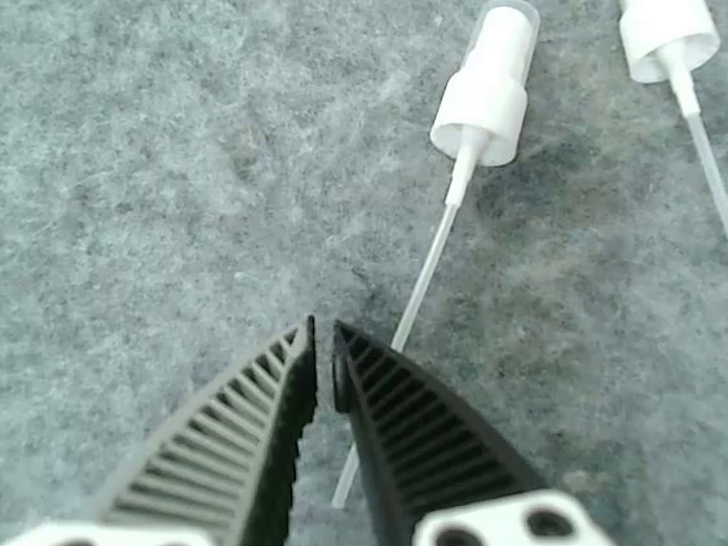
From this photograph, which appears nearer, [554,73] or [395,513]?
[395,513]

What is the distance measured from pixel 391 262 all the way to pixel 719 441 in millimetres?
91

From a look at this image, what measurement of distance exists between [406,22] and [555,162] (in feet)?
0.186

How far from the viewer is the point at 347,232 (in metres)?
0.149

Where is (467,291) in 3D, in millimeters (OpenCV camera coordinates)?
(26, 5, 146)

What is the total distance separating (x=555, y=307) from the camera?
0.145 meters

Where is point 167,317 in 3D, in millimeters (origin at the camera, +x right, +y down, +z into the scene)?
(-48, 11, 145)

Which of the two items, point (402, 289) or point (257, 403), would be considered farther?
point (402, 289)

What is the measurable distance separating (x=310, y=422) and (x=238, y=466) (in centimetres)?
3.6

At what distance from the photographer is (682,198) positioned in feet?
0.501

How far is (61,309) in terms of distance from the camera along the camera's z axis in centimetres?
14.5

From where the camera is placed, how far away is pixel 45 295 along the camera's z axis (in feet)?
0.479

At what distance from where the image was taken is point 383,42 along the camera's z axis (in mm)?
161

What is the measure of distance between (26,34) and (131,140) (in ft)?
0.142

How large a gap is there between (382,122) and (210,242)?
0.180 ft

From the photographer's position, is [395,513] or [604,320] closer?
[395,513]

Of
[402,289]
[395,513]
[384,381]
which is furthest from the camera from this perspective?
[402,289]

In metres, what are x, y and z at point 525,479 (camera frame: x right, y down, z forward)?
(0.024, 0.031, 0.087)

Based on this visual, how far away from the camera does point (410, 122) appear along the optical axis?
0.155 m

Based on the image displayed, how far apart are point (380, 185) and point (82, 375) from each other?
0.086 metres

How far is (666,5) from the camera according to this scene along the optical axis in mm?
149

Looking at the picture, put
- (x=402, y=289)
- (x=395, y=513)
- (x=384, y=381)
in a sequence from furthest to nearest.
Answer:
(x=402, y=289) > (x=384, y=381) > (x=395, y=513)

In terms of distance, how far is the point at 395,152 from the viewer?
153 mm
